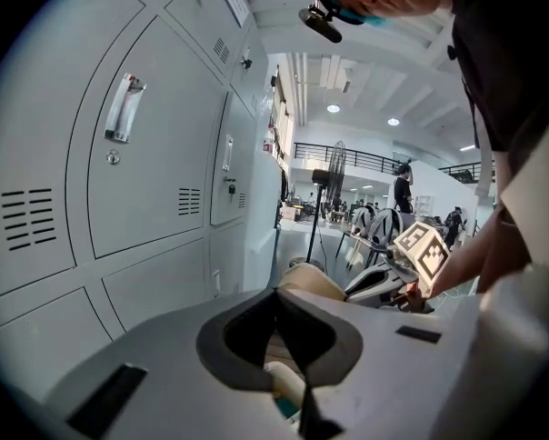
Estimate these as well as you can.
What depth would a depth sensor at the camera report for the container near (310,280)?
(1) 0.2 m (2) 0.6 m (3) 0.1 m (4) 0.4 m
(1)
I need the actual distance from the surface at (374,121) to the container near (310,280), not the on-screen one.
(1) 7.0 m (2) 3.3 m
(1)
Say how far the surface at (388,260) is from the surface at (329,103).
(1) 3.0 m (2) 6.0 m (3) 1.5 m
(2)
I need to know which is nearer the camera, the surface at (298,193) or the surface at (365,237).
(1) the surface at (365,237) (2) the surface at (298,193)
(1)
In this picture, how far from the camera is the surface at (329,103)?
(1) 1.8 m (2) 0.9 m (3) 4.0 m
(3)
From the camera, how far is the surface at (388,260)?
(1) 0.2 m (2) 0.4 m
(1)
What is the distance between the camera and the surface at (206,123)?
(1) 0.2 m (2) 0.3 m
(2)
